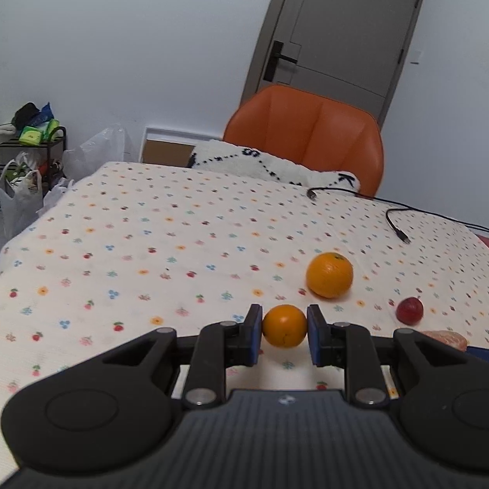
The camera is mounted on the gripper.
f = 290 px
what is distance of the orange @ x=331, y=271 to the camera
In inches, please.
approx. 8.9 inches
Find the true width of the orange @ x=331, y=271. In inches, please.
approx. 1.5 inches
In three-dimensional space, how far apart are the orange @ x=331, y=271 and the red fruit @ x=408, y=312 in inches?
approx. 3.2 inches
